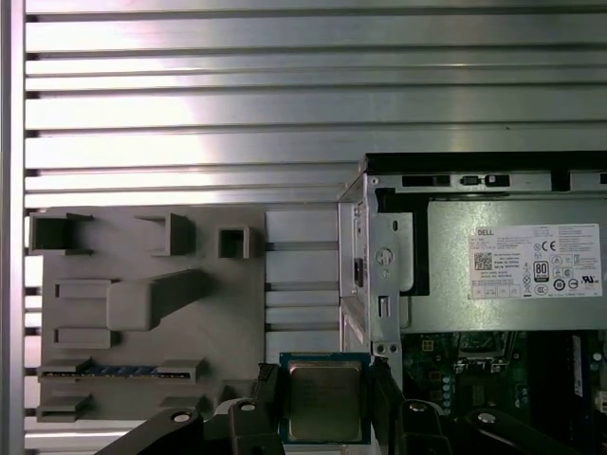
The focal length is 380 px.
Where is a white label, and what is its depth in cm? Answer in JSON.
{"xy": [538, 261], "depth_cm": 21.6}
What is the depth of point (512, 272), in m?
0.216
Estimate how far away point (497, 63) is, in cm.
37.7
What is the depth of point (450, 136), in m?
0.375
